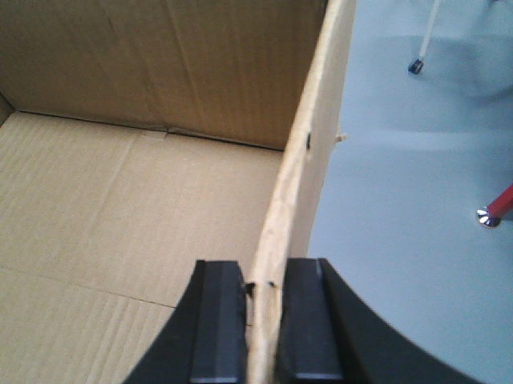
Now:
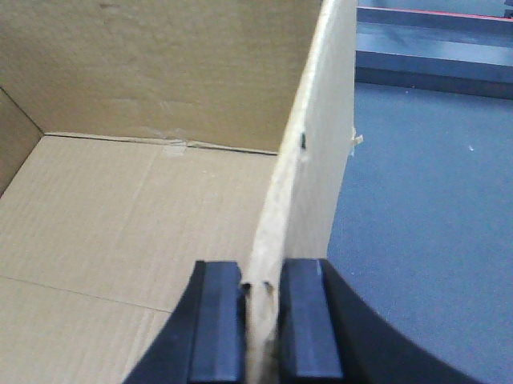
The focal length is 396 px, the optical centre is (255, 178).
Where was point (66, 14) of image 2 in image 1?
out of view
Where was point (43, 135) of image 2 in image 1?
[13, 111]
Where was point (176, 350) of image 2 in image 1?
on the gripper
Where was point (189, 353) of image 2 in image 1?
on the gripper
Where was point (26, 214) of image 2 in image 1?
out of view
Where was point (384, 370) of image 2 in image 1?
on the gripper
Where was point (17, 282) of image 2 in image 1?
out of view
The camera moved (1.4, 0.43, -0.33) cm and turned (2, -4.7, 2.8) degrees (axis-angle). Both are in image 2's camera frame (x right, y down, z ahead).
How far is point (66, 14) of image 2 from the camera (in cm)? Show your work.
Same point in image 1: out of view, so can't triangulate
Depth by eye ≈ 27.7 cm
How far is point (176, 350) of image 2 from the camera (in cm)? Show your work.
Same point in image 1: it moves with the camera, so can't triangulate
Depth by eye ≈ 7.4 cm
